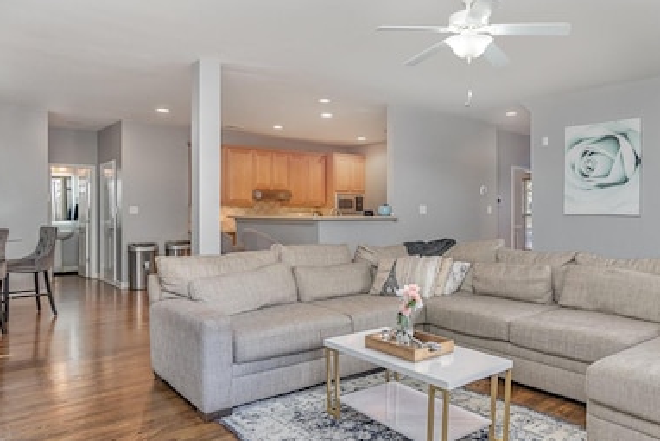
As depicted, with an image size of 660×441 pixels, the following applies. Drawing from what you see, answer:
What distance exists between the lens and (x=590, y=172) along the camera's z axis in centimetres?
553

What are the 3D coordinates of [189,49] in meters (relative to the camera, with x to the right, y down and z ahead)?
(-1.17, -1.46, 4.53)

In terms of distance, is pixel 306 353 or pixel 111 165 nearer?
pixel 306 353

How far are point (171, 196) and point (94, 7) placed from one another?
5375mm

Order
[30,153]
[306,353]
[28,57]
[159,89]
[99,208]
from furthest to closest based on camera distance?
[99,208], [30,153], [159,89], [28,57], [306,353]

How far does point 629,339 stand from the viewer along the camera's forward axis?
2.88m

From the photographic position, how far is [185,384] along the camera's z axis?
3404 mm

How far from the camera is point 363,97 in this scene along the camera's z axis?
6.24 metres

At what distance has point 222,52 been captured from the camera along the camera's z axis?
461 cm

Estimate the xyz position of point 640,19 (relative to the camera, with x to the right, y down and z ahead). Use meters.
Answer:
(2.22, -1.43, 3.39)

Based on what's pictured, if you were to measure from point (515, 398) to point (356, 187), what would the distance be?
23.3 ft

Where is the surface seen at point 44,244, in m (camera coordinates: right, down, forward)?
(-3.28, 0.27, 6.55)

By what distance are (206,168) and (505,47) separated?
9.23 ft

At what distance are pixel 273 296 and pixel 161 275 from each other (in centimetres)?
80

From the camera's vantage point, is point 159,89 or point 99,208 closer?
point 159,89

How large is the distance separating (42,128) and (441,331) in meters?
6.55

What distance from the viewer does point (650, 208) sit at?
5.03m

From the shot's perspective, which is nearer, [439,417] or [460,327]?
[439,417]

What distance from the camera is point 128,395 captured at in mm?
3674

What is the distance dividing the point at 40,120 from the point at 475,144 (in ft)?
20.6

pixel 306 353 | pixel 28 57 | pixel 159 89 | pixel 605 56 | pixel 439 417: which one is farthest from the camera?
pixel 159 89

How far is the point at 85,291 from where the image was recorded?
26.7 feet

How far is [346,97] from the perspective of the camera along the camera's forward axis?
6282mm
